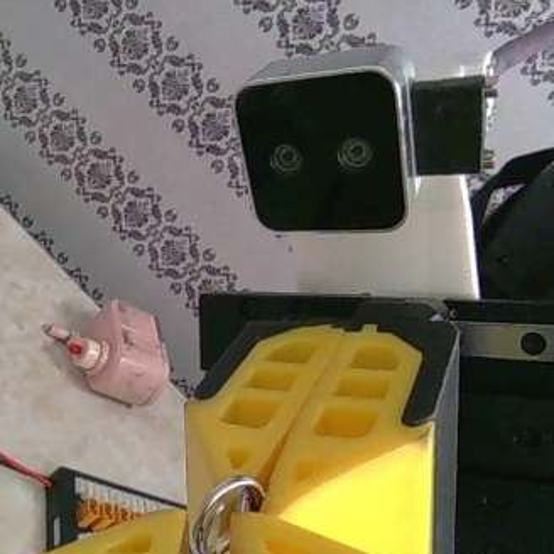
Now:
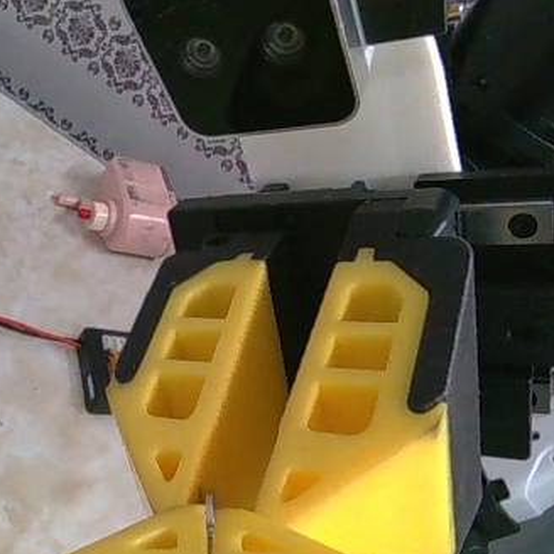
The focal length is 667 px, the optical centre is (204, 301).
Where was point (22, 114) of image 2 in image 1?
[27, 240]
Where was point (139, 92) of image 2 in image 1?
[142, 242]
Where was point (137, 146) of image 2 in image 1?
[129, 293]
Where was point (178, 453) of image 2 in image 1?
moved
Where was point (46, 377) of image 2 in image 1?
[11, 513]
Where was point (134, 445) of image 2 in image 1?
moved
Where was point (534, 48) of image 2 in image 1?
moved
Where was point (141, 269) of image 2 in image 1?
[117, 414]
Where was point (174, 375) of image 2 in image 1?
moved
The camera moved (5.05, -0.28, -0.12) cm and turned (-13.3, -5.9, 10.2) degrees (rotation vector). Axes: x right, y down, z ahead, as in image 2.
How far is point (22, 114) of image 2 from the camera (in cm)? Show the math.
Match in image 1: (27, 240)
Lens distortion: small
With the camera's turn undone = (27, 240) rotated by (13.3, 5.9, -10.2) degrees = (71, 109)
Shift in x = 71 − 22 = 49 px
Pixels from centre = 71 − 204 = -133 px
Depth = (focal length × move right − pixels from centre × move ahead) ÷ shift = (667 × 5.05 − (-133) × (-0.12)) ÷ 49 = (3368.35 − 15.96) ÷ 49 = 3352.39 ÷ 49 = 68.4 cm
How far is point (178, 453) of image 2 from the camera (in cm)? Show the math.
Match in image 1: it moved, so can't triangulate
Depth by eye ≈ 11.6 cm
